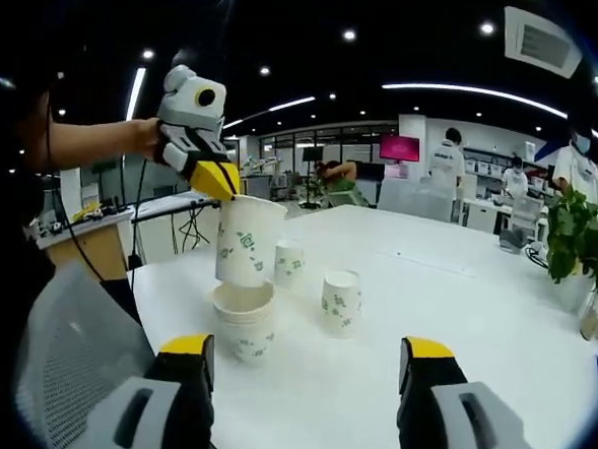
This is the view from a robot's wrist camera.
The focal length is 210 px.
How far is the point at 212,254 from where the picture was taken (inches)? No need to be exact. Around 23 in
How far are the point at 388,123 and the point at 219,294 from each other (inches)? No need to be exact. Around 232 in
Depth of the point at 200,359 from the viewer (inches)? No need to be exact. Around 3 in
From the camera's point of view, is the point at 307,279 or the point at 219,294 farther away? The point at 307,279
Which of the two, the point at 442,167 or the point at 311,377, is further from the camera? The point at 442,167
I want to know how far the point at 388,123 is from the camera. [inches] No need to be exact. Around 190 in
